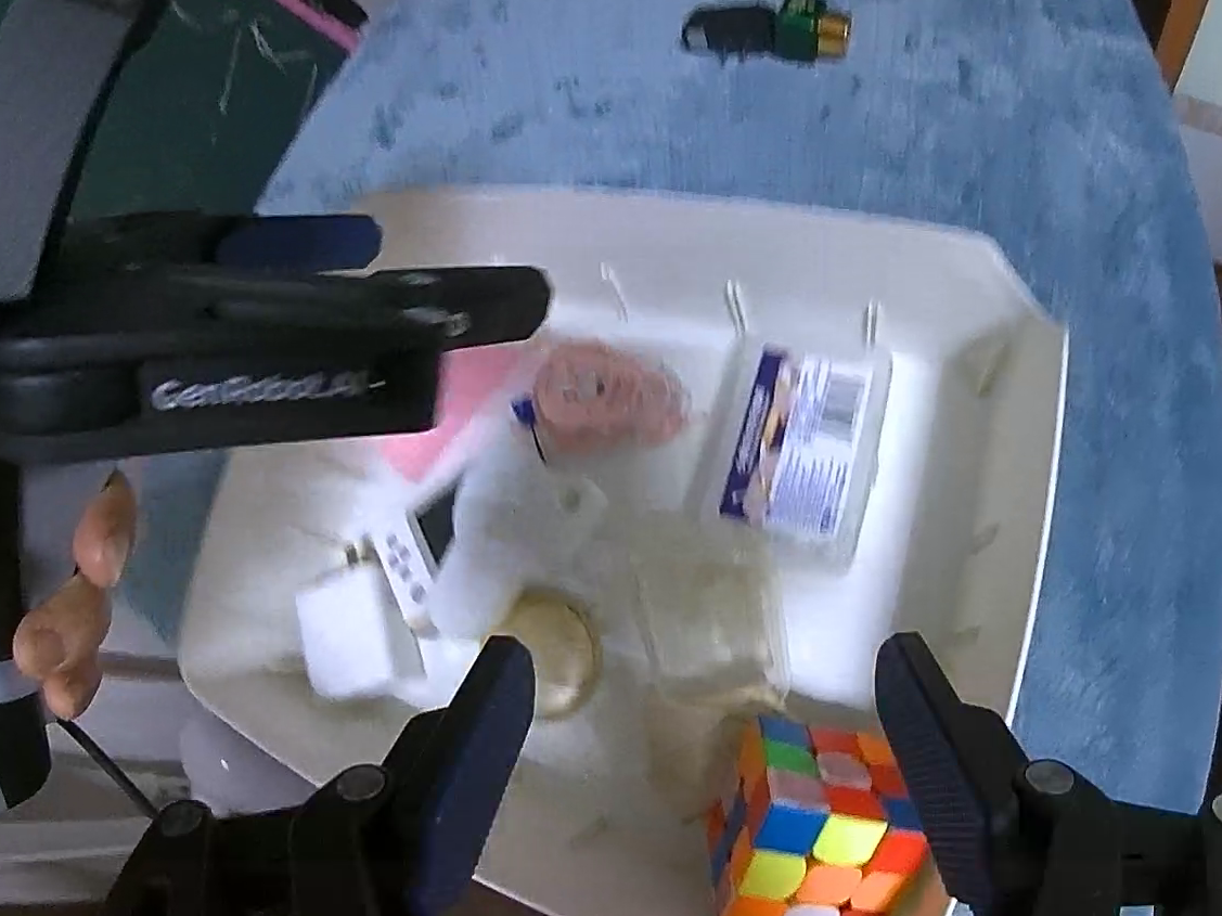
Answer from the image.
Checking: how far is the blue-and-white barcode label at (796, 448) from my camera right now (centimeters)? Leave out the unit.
24.2
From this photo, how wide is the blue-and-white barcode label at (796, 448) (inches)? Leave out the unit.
1.7
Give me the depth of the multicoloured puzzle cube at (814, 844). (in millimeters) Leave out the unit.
164
